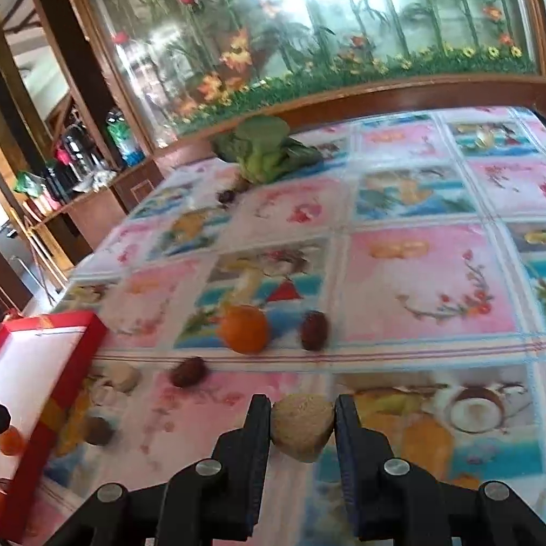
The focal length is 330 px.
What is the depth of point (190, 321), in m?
0.291
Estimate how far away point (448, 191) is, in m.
0.317
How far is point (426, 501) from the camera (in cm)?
6.6
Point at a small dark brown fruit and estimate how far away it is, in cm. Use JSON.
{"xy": [316, 326], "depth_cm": 22.1}
